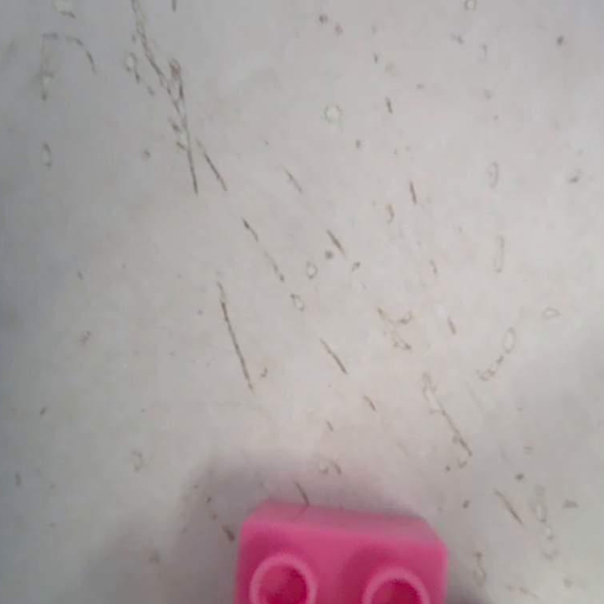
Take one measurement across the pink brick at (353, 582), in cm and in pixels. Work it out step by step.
Physical size ≈ 3.2 cm
Opposite edges: (237, 569), (445, 593)
Size in pixels = √((445 - 237)² + (593 - 569)²) = 209 px
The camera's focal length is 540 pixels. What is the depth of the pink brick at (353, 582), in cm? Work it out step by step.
Distance from the camera = focal length × physical size / size in pixels = 540 × 3.2 / 209 = 8.3 cm
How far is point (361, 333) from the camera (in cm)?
10.1
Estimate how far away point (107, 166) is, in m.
0.103
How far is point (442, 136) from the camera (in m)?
0.103
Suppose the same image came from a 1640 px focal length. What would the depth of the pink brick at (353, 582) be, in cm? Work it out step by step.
Distance from the camera = focal length × physical size / size in pixels = 1640 × 3.2 / 209 = 25.1 cm
